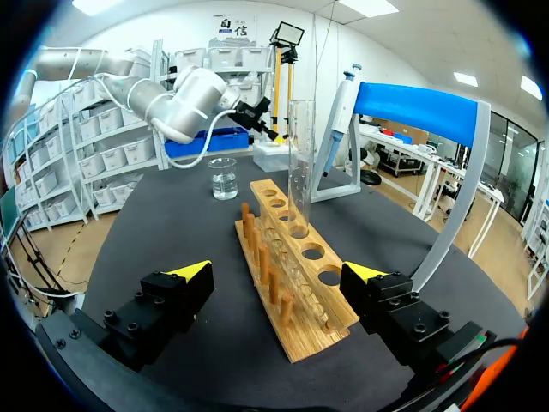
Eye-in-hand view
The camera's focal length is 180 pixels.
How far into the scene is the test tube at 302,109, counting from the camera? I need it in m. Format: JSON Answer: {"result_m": 0.113}
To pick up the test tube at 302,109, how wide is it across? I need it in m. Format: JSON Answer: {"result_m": 0.018}
